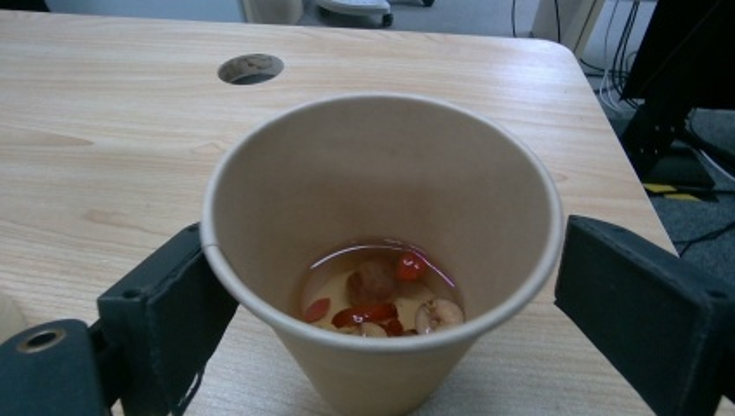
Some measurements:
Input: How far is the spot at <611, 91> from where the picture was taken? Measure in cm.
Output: Around 141.3 cm.
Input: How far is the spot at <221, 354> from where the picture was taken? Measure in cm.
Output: Around 13.7 cm.
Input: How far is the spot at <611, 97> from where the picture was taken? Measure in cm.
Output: Around 138.8 cm.
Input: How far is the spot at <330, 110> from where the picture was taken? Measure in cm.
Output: Around 9.8 cm.
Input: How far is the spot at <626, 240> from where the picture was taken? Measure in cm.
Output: Around 7.4 cm.
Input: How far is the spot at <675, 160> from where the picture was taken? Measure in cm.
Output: Around 115.8 cm.
